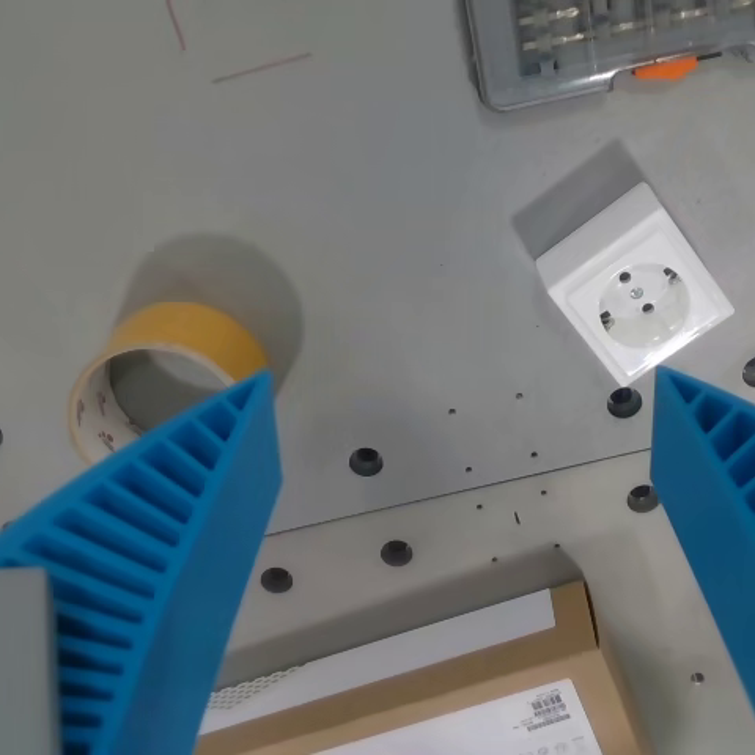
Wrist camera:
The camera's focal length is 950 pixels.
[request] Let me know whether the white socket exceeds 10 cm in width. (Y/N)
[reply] N
